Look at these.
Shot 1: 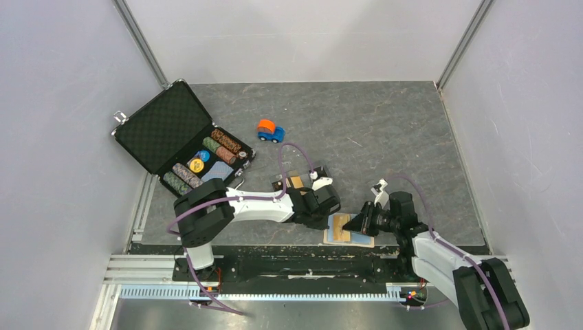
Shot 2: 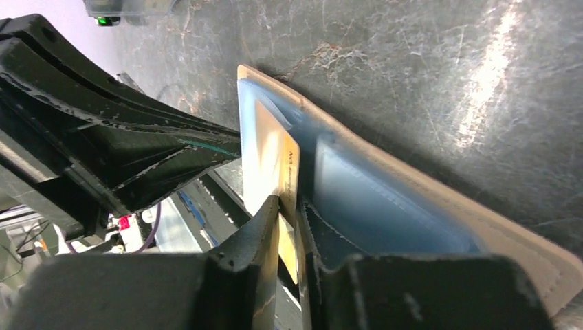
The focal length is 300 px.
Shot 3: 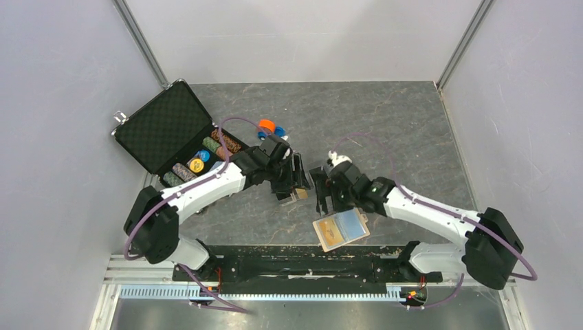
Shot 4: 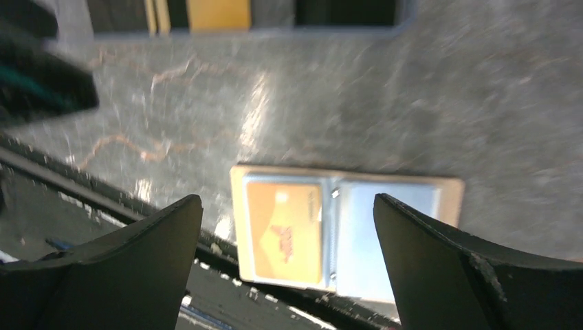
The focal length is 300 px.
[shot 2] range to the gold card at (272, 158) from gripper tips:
2.3 centimetres
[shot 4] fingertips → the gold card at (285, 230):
8.5 centimetres
